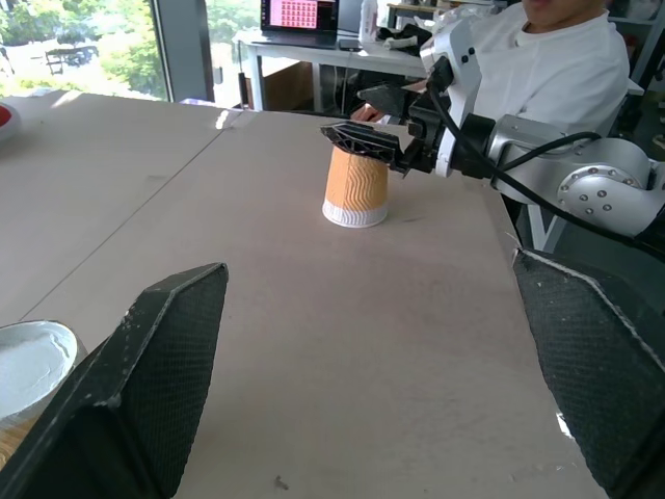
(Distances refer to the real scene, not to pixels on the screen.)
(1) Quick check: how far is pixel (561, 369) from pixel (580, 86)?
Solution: About 35.8 in, straight-line.
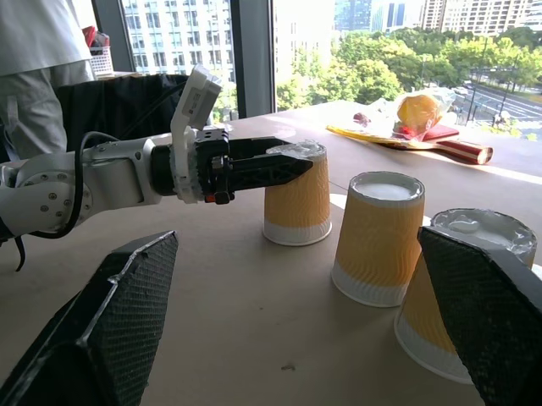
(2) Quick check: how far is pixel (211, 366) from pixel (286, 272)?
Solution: About 4.2 in, straight-line.
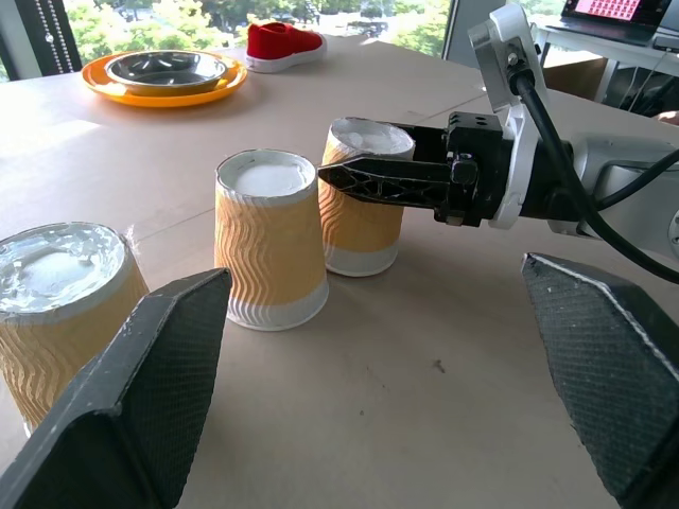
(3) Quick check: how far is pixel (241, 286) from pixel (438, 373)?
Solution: About 4.6 in, straight-line.
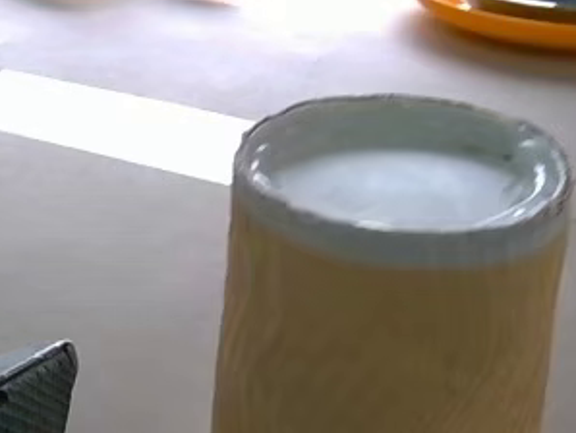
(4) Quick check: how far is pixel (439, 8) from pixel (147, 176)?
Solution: About 10.1 in, straight-line.
